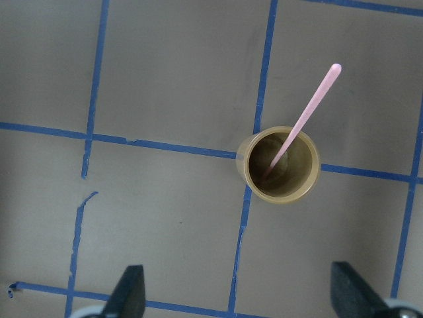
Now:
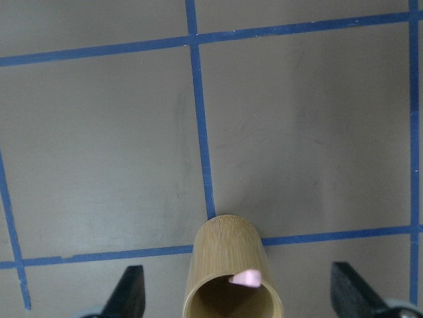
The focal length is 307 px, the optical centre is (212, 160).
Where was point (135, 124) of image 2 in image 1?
[216, 45]
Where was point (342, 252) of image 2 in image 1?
[353, 186]
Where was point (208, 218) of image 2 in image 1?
[253, 132]
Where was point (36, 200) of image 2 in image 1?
[121, 87]
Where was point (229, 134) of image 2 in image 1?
[285, 69]
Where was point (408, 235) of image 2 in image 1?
[407, 184]
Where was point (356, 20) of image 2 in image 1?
[395, 9]
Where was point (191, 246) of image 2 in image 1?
[234, 153]
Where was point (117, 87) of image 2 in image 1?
[211, 15]
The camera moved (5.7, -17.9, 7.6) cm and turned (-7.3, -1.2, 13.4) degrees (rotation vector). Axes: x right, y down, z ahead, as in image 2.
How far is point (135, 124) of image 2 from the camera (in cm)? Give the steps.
In image 1: (216, 45)
Lens distortion: small
Without the rotation = (216, 45) rotated by (7.3, 1.2, -13.4) degrees = (190, 0)
Disparity in y = 0 - 124 = -124 px
Pixels from centre = 0 - 160 = -160 px
Depth = (focal length * move down - pixels from centre * move ahead) / disparity = (307 * (-17.9) - (-160) * 7.6) / (-124) = (-5495.3 - (-1216)) / (-124) = -4279.3 / (-124) = 34.5 cm
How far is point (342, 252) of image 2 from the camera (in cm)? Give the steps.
In image 1: (353, 186)
Lens distortion: small
Without the rotation = (353, 186) rotated by (7.3, 1.2, -13.4) degrees = (359, 113)
Disparity in y = 113 - 252 = -139 px
Pixels from centre = 113 - 160 = -47 px
Depth = (focal length * move down - pixels from centre * move ahead) / disparity = (307 * (-17.9) - (-47) * 7.6) / (-139) = (-5495.3 - (-357.2)) / (-139) = -5138.1 / (-139) = 37.0 cm
